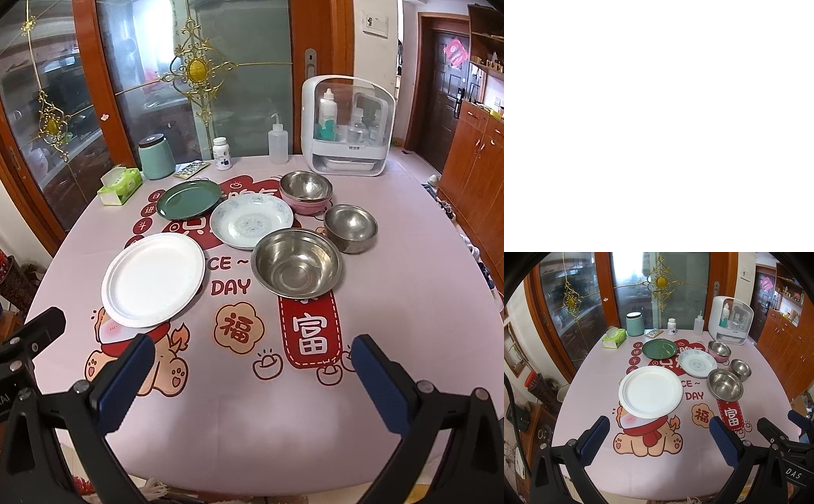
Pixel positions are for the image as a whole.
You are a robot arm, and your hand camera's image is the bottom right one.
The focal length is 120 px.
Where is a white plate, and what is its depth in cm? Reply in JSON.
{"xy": [650, 391], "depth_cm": 43.2}
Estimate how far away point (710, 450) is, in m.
0.292
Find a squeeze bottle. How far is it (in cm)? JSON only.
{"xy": [698, 325], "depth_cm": 65.1}
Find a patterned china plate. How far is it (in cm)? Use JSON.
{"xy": [697, 362], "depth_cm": 52.0}
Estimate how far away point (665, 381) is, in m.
0.461
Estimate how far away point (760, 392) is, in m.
0.411
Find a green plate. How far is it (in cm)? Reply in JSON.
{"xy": [659, 348], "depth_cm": 59.1}
